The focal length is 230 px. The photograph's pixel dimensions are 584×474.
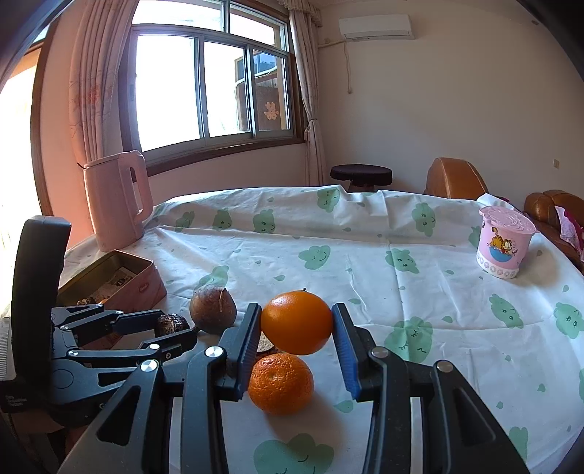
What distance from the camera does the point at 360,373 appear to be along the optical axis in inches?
2.63

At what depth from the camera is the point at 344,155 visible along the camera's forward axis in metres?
2.339

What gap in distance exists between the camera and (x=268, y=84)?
5.650 ft

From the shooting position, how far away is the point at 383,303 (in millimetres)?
222

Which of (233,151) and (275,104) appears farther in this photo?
(275,104)

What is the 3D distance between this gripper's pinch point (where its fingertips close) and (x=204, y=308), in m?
0.098

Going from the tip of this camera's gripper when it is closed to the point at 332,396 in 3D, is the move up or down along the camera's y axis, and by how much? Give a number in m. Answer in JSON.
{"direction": "down", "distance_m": 0.073}

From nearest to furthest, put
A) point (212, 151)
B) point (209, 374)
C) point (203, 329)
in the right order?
point (209, 374)
point (203, 329)
point (212, 151)

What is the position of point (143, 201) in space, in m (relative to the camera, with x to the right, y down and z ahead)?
(-0.335, -0.110, 0.408)

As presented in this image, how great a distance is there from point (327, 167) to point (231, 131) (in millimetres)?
1266

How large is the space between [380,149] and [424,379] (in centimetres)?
250.3

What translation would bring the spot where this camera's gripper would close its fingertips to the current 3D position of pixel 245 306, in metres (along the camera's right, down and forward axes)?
(-0.056, 0.025, 0.109)

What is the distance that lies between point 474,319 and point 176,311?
34.2 centimetres

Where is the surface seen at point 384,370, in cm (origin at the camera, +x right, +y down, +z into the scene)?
(3.0, 4.0, 6.3)

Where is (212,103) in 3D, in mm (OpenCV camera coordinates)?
(-609, -1107, 1324)

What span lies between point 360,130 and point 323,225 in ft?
7.432

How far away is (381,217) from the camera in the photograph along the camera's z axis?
35.3 cm

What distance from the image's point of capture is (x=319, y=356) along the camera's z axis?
17.6 cm

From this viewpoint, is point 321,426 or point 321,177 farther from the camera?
point 321,177

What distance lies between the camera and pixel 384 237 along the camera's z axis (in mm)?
349

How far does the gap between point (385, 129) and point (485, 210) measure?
2.224 m

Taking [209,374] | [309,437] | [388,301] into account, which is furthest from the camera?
[388,301]

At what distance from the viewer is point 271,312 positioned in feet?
0.361

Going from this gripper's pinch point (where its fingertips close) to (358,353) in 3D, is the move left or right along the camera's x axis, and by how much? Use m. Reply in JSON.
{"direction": "right", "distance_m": 0.023}

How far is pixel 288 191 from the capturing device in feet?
1.401

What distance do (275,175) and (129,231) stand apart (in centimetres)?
170.9
